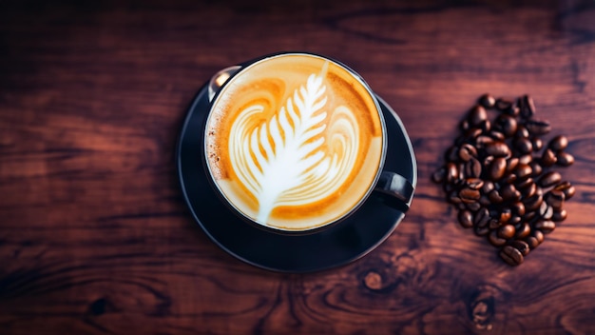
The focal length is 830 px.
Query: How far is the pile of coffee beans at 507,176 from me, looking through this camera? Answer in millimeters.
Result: Approximately 517 millimeters.
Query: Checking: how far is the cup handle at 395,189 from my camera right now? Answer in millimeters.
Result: Approximately 458 millimeters.
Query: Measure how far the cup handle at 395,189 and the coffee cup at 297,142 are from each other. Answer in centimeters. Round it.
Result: Approximately 6 centimeters.
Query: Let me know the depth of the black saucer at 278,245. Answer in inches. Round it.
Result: Approximately 19 inches.
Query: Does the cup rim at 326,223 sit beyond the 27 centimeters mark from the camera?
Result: Yes.
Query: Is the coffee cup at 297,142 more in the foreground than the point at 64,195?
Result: Yes.
